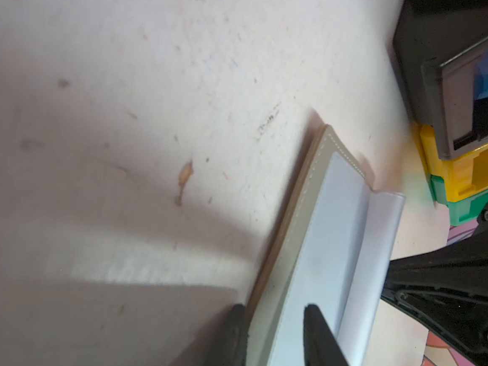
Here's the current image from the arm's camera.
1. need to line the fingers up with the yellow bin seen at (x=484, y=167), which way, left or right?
right
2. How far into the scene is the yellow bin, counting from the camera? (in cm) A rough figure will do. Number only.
30
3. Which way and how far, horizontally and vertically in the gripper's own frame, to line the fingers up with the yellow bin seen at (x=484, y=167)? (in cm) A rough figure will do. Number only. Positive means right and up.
[23, -5]
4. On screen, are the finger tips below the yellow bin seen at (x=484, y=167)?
yes
